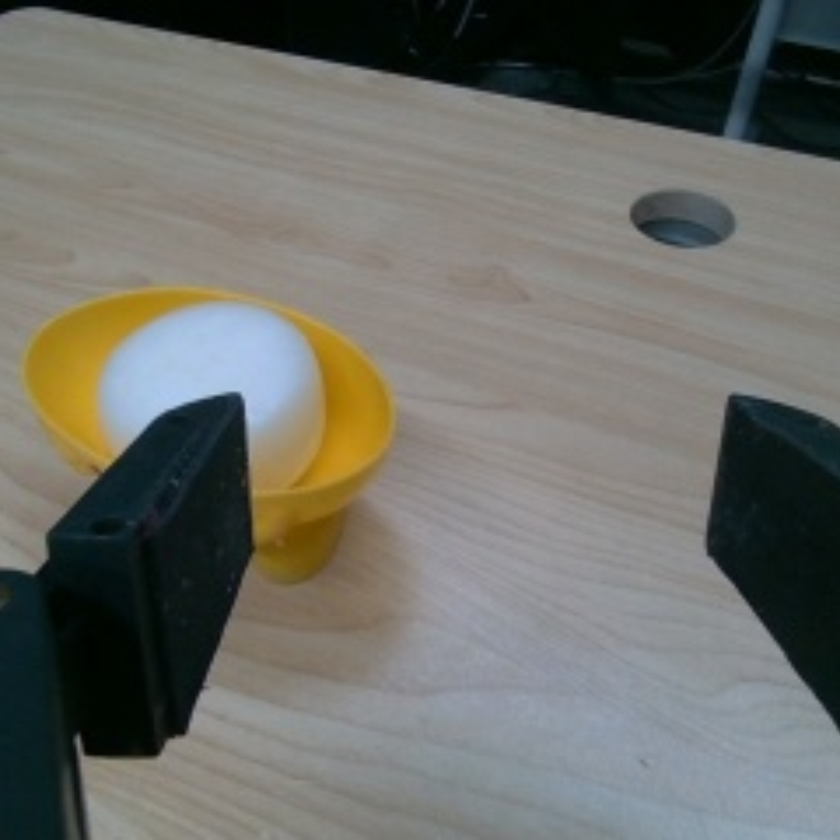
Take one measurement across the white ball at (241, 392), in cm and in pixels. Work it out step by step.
Actual size ≈ 6.4 cm
Edge pixels: (109, 360), (323, 413)
Apparent size = √((323 - 109)² + (413 - 360)²) = 220 px
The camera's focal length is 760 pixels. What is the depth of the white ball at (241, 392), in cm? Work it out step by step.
Distance = focal length × actual size / apparent size = 760 × 6.4 / 220 = 22.1 cm
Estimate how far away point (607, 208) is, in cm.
37.9
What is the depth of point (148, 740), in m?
0.072
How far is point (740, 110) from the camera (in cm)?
147.8
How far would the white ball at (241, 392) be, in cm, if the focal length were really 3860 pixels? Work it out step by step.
Distance = focal length × actual size / apparent size = 3860 × 6.4 / 220 = 112.3 cm
